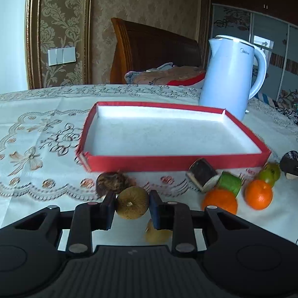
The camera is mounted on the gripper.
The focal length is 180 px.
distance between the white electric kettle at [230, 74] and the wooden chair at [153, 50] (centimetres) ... 118
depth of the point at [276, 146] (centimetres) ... 38
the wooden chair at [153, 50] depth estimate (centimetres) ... 140
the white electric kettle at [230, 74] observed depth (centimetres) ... 43
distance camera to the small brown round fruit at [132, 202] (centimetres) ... 13
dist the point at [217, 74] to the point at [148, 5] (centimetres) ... 136
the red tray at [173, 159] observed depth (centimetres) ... 24
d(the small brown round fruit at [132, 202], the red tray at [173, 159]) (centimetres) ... 12
